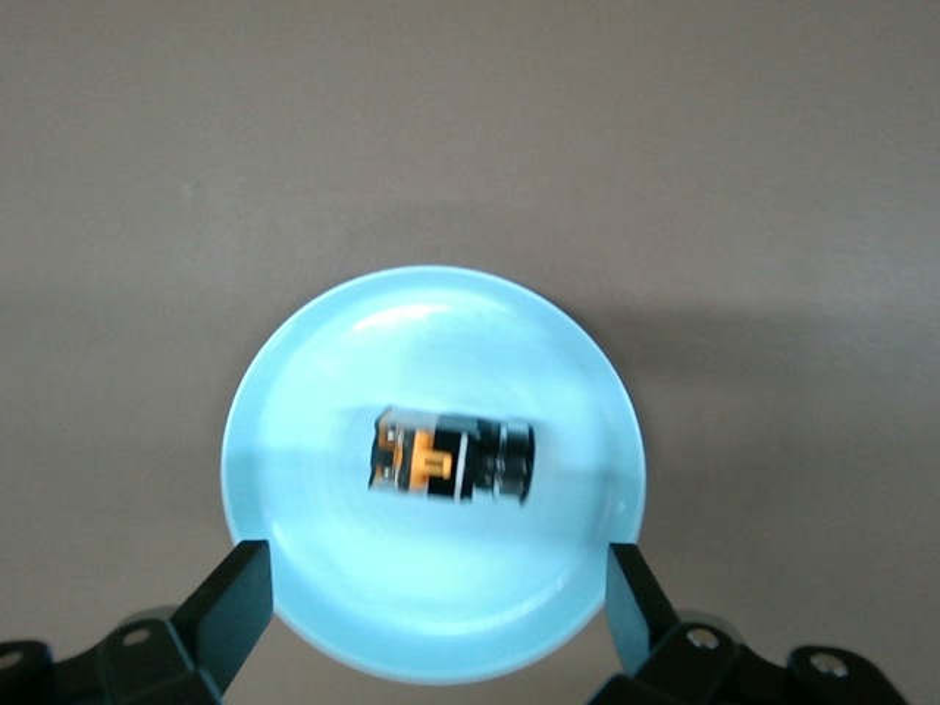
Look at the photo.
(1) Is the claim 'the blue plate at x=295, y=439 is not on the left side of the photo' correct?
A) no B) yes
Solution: A) no
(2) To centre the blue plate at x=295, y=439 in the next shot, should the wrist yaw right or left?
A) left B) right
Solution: A) left
